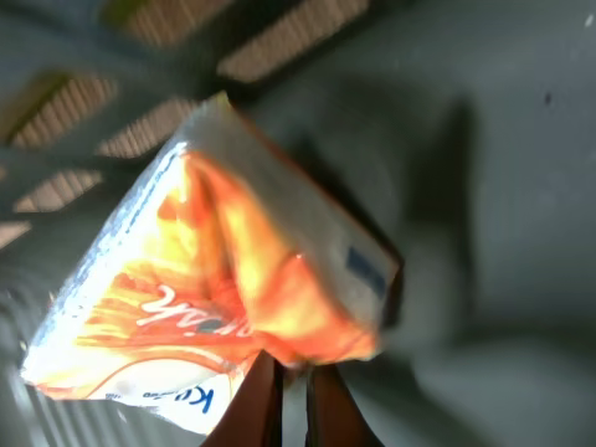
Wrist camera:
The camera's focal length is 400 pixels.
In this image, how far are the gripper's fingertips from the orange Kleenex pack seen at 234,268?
about 3.8cm
